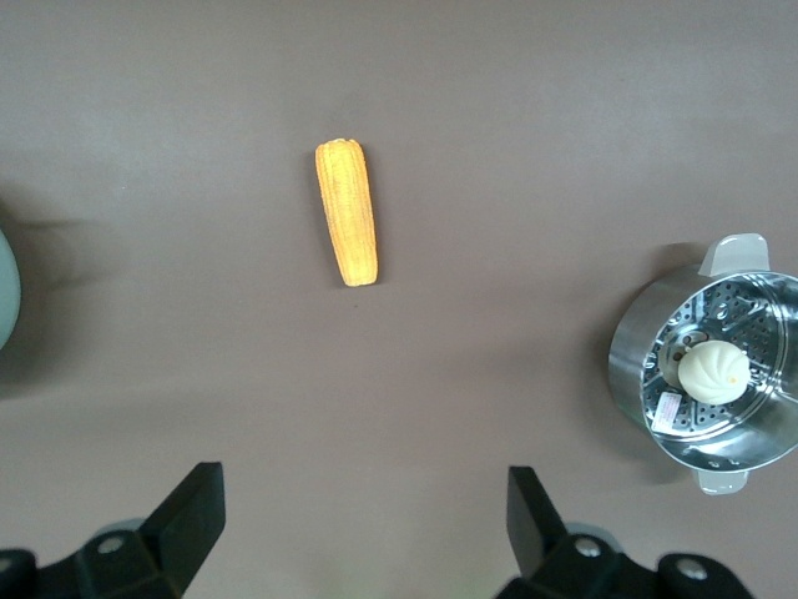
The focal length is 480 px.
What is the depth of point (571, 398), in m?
0.615
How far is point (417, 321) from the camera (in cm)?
57.8
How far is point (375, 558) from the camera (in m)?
0.647
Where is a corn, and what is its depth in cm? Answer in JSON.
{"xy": [339, 156], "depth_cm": 49.0}
